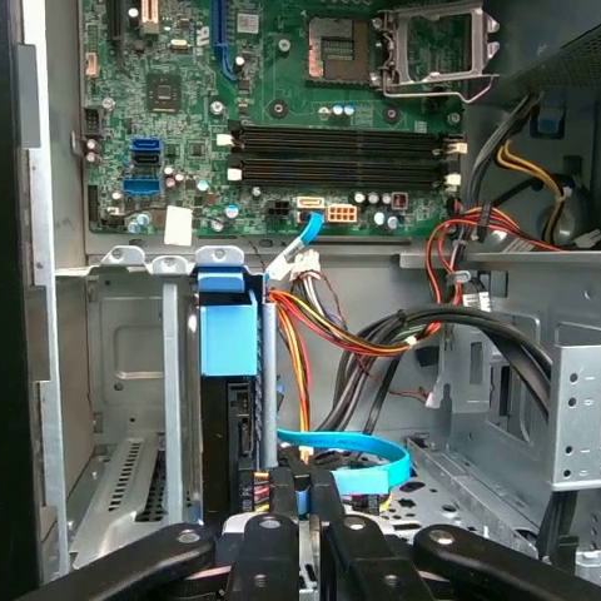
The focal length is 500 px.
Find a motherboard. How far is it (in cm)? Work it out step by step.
Pixel: (242, 113)
Opposite edges: (84, 120), (461, 120)
Size in the image = 461 - 84 = 377 px
Real size ≈ 24.4 cm
Depth = focal length * real size / size in the image = 500 * 24.4 / 377 = 32.4 cm
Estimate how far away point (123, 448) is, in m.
0.31
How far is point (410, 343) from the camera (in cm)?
30.1
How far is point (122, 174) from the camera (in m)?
0.31
